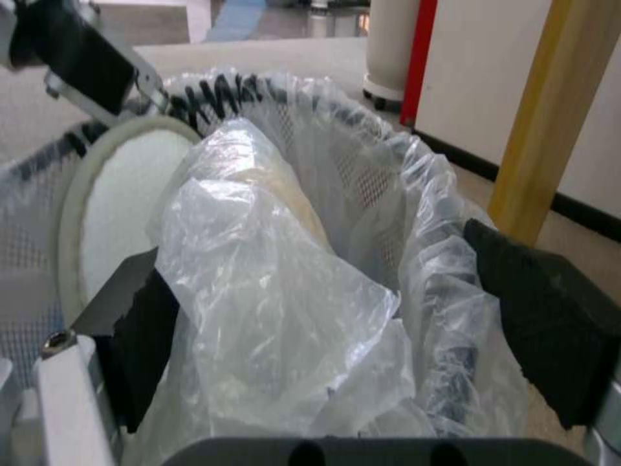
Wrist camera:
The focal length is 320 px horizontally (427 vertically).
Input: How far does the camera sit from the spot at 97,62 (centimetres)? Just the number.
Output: 19.3
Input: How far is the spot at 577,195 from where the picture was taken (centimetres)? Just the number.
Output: 95.5
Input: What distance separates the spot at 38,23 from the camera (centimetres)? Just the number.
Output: 18.0
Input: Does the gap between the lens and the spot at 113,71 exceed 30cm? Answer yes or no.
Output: No.
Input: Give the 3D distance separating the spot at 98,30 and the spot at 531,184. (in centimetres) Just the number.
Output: 59.8
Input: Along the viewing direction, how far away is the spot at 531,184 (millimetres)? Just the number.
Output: 520
